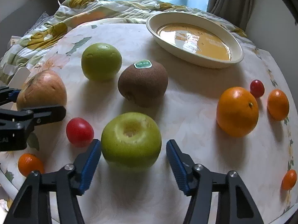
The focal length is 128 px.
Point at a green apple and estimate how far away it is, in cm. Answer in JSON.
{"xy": [131, 139], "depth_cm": 8.9}
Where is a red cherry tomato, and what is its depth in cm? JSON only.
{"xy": [80, 131], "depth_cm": 11.7}
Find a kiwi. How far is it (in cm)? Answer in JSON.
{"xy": [143, 85], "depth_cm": 12.1}
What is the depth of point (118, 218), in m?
0.092
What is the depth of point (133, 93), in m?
0.126
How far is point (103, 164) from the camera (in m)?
0.122
